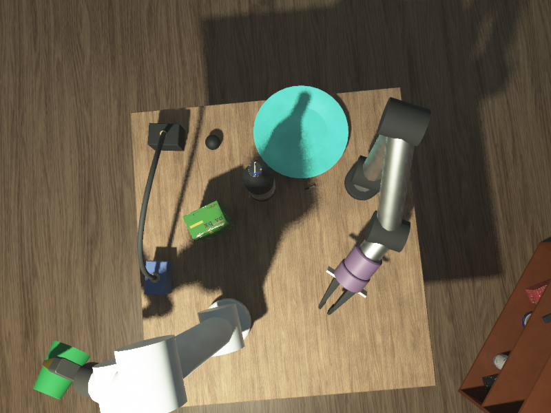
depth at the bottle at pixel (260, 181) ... 1.11 m
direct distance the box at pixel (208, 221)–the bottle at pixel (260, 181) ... 0.17 m
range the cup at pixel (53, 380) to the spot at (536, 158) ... 2.09 m
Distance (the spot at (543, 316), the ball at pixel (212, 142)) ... 1.44 m
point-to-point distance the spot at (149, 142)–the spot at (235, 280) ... 0.44 m
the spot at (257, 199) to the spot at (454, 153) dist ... 1.24 m
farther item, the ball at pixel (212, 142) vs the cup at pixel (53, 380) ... the ball
